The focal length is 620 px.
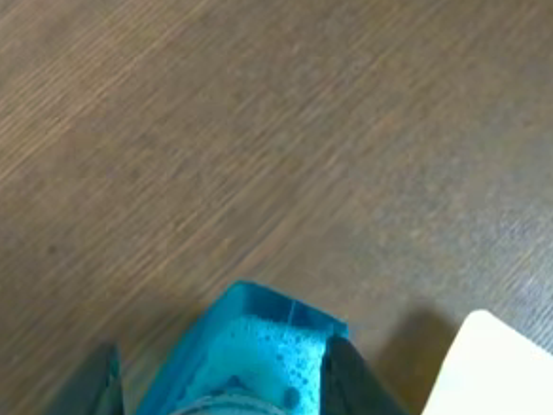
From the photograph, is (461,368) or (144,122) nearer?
(461,368)

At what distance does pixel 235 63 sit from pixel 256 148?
4.1 cm

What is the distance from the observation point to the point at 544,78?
276 millimetres

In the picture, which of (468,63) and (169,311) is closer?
(169,311)

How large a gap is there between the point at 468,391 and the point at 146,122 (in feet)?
0.531

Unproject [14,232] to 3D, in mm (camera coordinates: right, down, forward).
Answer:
(-108, 10, 246)

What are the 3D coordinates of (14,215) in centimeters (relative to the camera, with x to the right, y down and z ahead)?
(-10.9, 0.3, 24.8)

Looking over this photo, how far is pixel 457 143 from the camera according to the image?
10.52 inches

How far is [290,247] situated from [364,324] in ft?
0.136

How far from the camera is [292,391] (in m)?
0.113

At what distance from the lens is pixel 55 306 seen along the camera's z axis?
24.2 cm

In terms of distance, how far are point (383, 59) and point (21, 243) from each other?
17.4cm

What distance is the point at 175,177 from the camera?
0.839ft

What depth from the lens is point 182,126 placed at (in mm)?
261

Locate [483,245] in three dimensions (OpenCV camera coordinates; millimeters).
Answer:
(83, 15, 258)

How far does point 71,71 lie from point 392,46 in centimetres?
14.4

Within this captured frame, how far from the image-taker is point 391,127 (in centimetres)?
26.7

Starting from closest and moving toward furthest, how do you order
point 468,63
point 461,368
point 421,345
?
point 461,368 → point 421,345 → point 468,63

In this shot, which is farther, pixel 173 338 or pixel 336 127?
pixel 336 127

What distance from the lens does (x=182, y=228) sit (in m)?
0.252

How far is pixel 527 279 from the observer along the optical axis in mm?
257

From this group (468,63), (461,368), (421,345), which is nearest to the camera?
(461,368)
